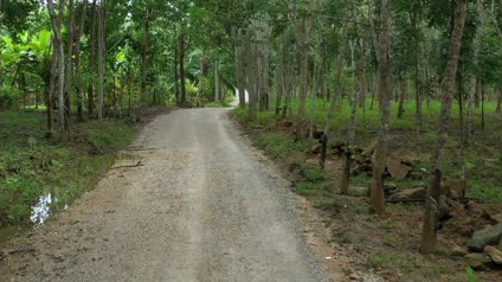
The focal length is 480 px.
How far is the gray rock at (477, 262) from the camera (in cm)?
609.8
